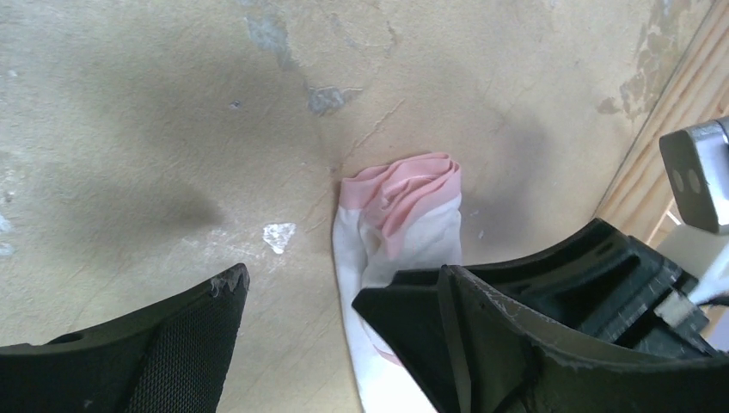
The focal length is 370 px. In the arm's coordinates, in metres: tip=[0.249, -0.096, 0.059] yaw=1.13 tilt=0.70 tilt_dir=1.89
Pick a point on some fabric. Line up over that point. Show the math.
Fabric: pixel (395, 234)
Spot straight below the gripper: (301, 227)
Offset right in the image ≈ 0.044 m
Offset up in the image ≈ -0.006 m
Image right, in the arm's axes = (cos(yaw), sin(yaw)) = (cos(1.13), sin(1.13)) = (0.427, 0.904)
Image up, in the arm's axes = (-sin(yaw), cos(yaw)) = (-0.904, 0.427)
Move = offset right × image right + offset up × image up = 0.044 × (0.427, 0.904) + (-0.006) × (-0.904, 0.427) = (0.024, 0.037) m
Goal = tip + move = (0.249, -0.096) + (0.024, 0.037) = (0.273, -0.059) m
Distance to move = √(0.024² + 0.037²) = 0.044 m
Lined up before moving (within 0.02 m)? 0.044 ≥ 0.02, so no
